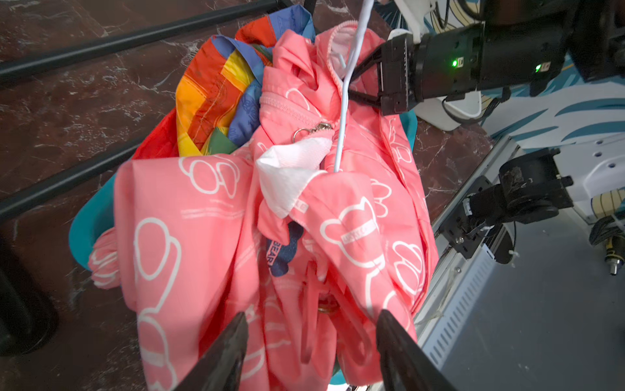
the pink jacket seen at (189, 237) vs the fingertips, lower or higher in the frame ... Higher.
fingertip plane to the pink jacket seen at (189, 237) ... 0.028 meters.
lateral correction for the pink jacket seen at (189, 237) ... Left.
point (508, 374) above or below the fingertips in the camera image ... Below.
